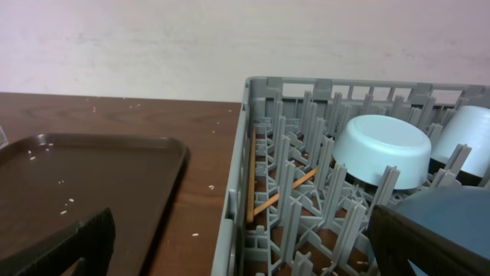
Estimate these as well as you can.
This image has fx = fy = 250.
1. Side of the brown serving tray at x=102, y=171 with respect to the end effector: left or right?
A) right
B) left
B
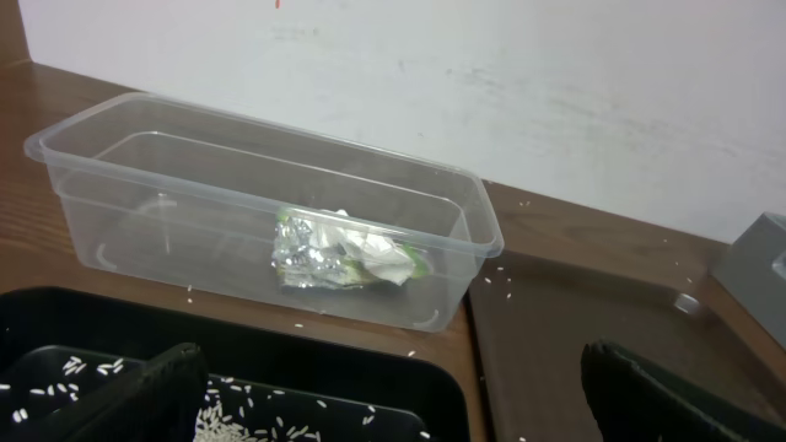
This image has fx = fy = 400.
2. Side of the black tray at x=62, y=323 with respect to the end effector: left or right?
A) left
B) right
A
